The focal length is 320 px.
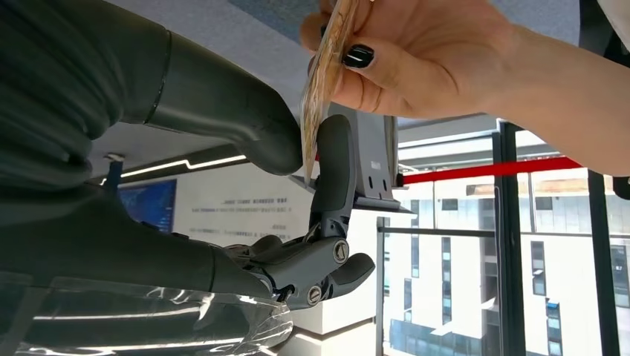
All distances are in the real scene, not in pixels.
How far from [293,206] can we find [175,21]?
206.2cm

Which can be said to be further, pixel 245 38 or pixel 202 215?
pixel 202 215

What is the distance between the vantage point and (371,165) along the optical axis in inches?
47.22

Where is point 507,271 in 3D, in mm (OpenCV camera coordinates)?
(1580, 735, 2591)

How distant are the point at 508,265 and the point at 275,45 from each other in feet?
8.086

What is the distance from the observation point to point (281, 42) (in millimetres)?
1933

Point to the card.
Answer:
(326, 82)

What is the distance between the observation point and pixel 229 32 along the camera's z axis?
1858mm

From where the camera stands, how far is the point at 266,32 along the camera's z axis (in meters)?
1.841

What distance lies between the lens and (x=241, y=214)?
12.905 ft

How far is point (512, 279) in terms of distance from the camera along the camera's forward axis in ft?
8.450

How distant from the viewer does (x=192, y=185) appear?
15.603 feet

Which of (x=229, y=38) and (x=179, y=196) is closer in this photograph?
(x=229, y=38)

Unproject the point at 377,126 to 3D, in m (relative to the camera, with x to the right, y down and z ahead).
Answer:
(0.253, -0.225, 1.291)

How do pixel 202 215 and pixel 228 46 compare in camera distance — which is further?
pixel 202 215

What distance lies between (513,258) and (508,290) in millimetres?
261

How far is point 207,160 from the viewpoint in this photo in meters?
4.614

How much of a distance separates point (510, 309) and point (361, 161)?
88.86 inches
